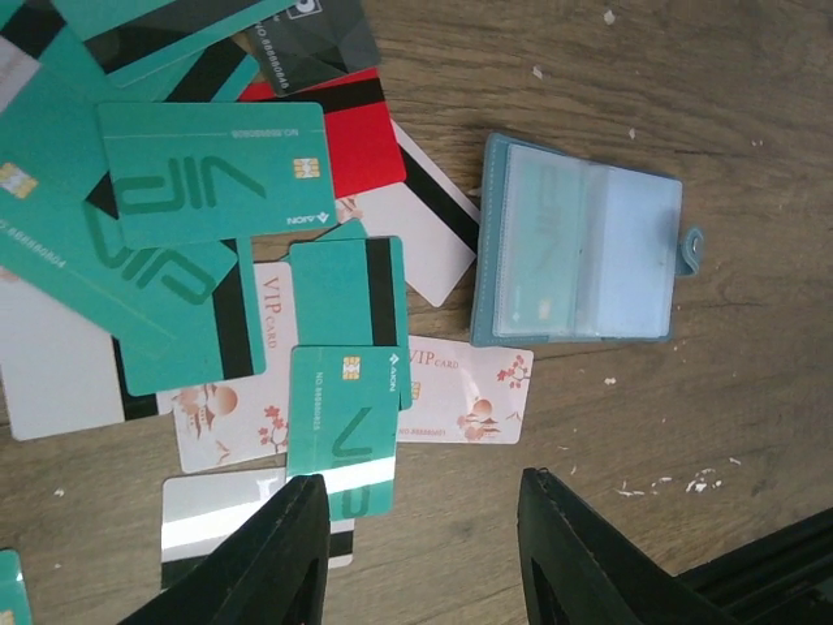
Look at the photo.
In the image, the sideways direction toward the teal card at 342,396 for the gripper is left.
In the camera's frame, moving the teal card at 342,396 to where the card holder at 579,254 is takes 12.4 centimeters to the right, 7.2 centimeters up and 4.1 centimeters forward.
